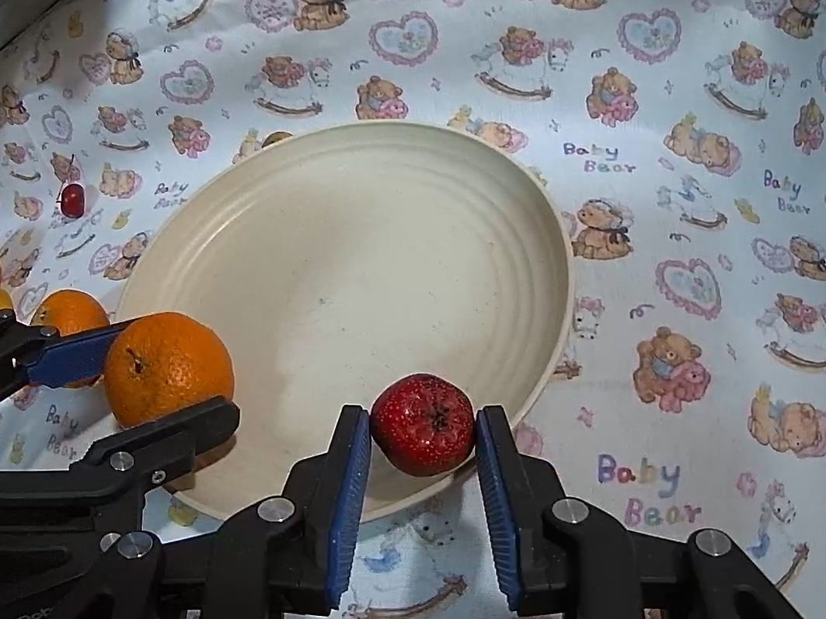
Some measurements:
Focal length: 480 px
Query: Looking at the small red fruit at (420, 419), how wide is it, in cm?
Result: 2.6 cm
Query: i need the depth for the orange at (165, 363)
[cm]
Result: 14.0 cm
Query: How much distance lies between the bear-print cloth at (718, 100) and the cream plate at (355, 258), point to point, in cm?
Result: 21.7 cm
